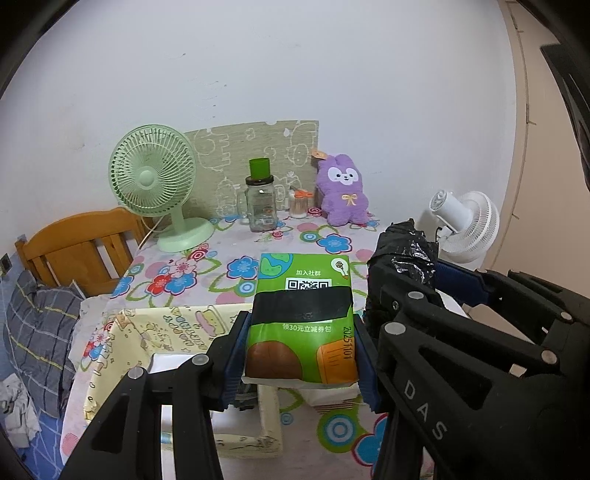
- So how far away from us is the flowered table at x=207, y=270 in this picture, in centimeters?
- 46.5 centimeters
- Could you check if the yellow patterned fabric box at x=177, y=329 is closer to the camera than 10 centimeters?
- nope
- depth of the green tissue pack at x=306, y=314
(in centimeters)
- 10.7 centimeters
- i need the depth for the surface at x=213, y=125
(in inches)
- 21.3 inches
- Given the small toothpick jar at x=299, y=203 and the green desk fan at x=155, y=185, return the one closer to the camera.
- the green desk fan
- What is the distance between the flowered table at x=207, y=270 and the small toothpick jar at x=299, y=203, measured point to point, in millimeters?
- 322 millimeters
